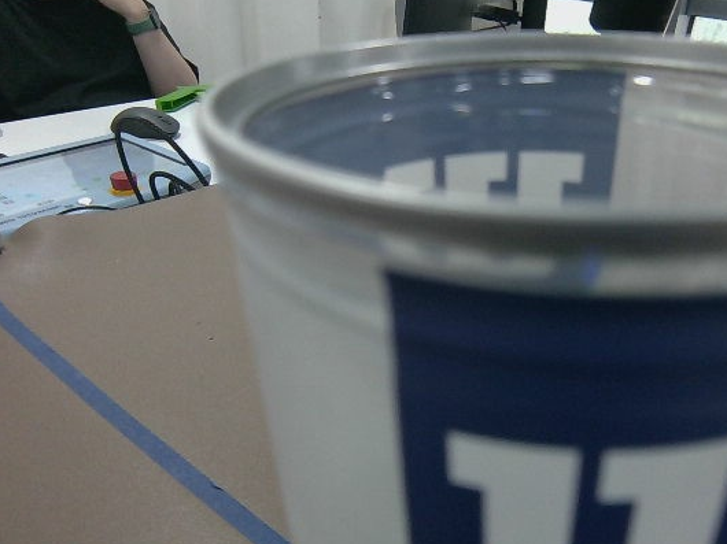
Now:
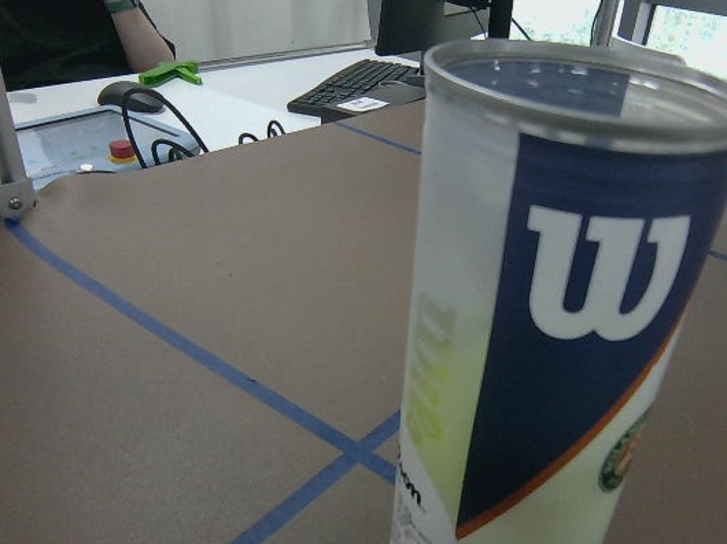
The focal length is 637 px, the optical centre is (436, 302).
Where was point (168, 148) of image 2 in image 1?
[166, 181]
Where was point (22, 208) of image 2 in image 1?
out of view
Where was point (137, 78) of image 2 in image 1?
[154, 103]
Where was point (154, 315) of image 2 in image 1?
[112, 393]
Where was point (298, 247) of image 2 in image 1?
hidden
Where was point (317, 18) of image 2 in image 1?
[345, 38]
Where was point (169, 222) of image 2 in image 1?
[150, 271]
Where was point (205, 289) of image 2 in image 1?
[178, 357]
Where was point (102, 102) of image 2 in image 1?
[114, 128]
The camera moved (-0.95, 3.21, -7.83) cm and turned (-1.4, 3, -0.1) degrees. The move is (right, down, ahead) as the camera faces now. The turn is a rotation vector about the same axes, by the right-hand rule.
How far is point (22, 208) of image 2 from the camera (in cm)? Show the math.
In image 1: out of view, so can't triangulate
Depth ≈ 50.0 cm
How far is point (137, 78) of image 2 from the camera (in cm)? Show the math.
In image 1: (154, 103)
Lens distortion: small
Corrected for the turn = (154, 103) rotated by (1.4, -3, 0.1) degrees = (111, 80)
Disparity in x = 111 - 137 = -26 px
Pixels from centre = 111 - 436 = -325 px
Depth = (focal length * move right - pixels from centre * move ahead) / disparity = (637 * (-0.95) - (-325) * (-7.83)) / (-26) = (-605.15 - 2544.75) / (-26) = -3149.9 / (-26) = 121.2 cm
